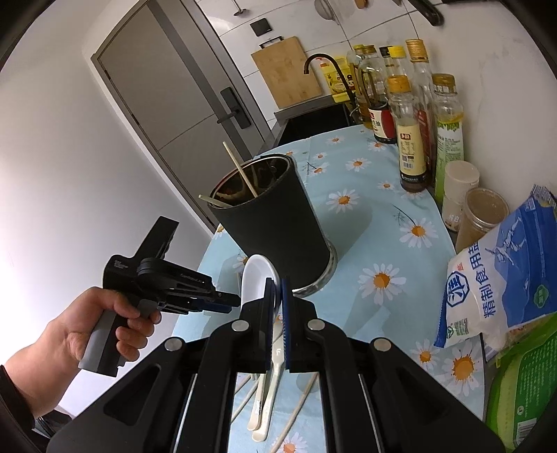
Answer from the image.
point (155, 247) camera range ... 0.22 m
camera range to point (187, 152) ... 1.37 m
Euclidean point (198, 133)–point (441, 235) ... 1.42 m
